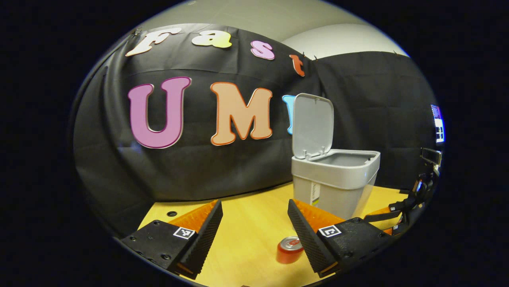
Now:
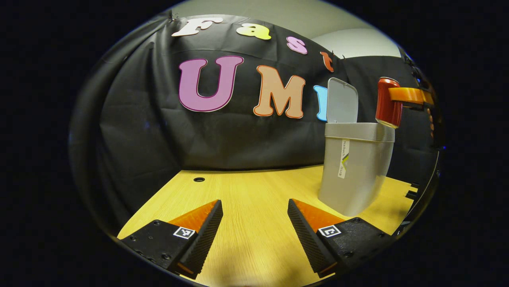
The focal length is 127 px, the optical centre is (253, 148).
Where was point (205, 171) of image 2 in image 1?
[176, 202]
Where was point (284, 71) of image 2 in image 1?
[246, 85]
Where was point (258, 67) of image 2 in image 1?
[213, 86]
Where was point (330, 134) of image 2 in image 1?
[298, 172]
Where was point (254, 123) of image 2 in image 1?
[215, 153]
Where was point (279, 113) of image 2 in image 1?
[243, 137]
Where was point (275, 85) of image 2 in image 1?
[235, 104]
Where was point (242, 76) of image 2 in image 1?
[195, 99]
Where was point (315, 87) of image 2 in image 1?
[284, 97]
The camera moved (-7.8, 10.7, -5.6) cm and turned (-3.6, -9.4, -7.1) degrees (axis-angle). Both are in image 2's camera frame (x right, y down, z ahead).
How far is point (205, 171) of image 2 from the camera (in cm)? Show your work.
Match in image 1: (176, 202)
Lens distortion: too large to triangulate
Depth by eye ≈ 64.4 cm
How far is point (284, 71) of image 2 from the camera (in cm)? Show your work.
Match in image 1: (246, 85)
Lens distortion: too large to triangulate
Depth by eye ≈ 58.6 cm
